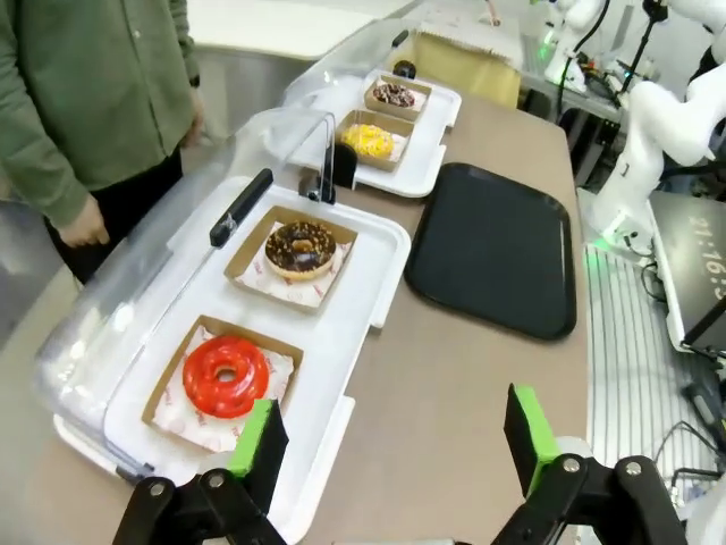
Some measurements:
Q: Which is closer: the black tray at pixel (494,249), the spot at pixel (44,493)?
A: The spot at pixel (44,493) is closer to the camera.
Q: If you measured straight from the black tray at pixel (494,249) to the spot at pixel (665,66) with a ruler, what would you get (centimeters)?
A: Roughly 221.4 cm in a straight line.
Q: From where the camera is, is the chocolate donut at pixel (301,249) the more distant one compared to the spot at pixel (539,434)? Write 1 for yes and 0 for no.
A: 1
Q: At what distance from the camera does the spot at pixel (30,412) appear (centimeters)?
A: Approximately 101.2 cm.
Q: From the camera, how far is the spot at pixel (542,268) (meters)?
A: The depth is 0.624 m.
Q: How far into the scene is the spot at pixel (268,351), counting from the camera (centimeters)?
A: 44.7 cm from the camera.
